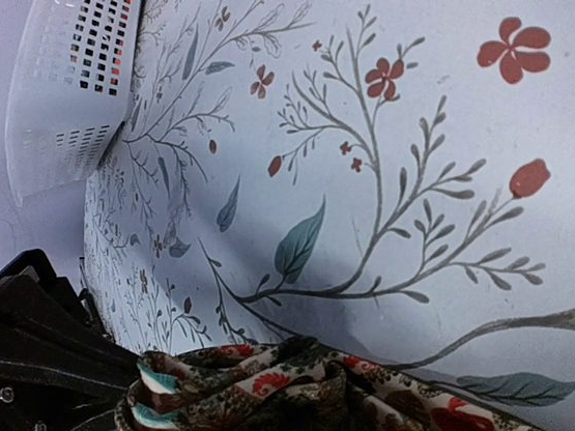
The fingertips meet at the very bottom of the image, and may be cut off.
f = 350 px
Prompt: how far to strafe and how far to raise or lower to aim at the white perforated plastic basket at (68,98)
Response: 195 millimetres left, then 101 millimetres up.

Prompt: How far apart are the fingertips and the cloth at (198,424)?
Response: 39 millimetres.

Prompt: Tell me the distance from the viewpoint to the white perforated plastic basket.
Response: 206 millimetres.

